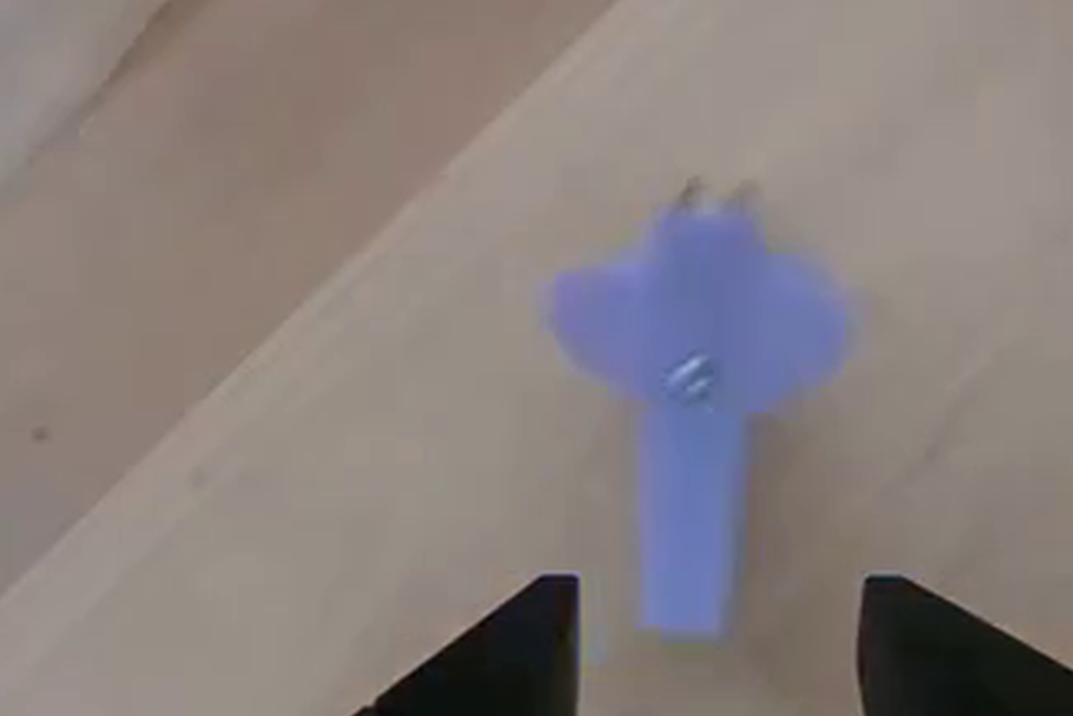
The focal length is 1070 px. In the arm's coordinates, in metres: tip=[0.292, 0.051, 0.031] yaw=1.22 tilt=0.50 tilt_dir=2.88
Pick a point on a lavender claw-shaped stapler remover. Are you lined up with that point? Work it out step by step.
Lavender claw-shaped stapler remover: pixel (691, 420)
Going straight down, the gripper lands at: (708, 617)
Offset right in the image ≈ -0.002 m
Offset up in the image ≈ 0.026 m
Image right, in the arm's axes = (cos(yaw), sin(yaw)) = (cos(1.22), sin(1.22)) = (0.344, 0.939)
Image up, in the arm's axes = (-sin(yaw), cos(yaw)) = (-0.939, 0.344)
Move = offset right * image right + offset up * image up = -0.002 * (0.344, 0.939) + 0.026 * (-0.939, 0.344) = (-0.025, 0.007) m
Target = tip + move = (0.292, 0.051) + (-0.025, 0.007) = (0.267, 0.058) m
Length of the move = sqrt((-0.025)^2 + 0.007^2) = 0.026 m
Lined up (within 0.02 m)? 0.026 >= 0.02, so no
